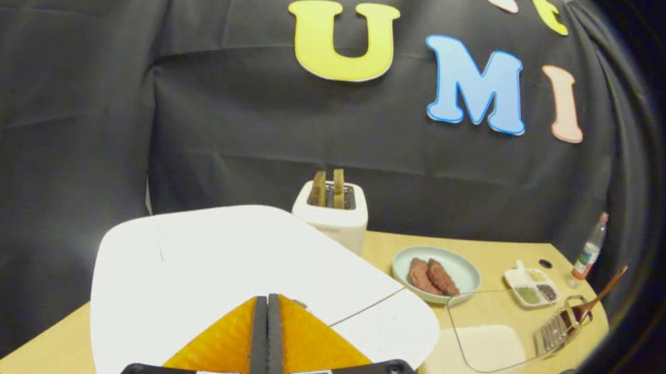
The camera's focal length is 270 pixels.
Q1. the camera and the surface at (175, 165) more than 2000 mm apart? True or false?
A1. False

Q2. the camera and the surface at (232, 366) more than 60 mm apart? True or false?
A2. True

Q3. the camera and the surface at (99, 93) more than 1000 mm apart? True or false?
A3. False

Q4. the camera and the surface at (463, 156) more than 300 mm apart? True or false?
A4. True

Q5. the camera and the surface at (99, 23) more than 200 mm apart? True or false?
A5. True

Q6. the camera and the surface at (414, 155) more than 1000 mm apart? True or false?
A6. False

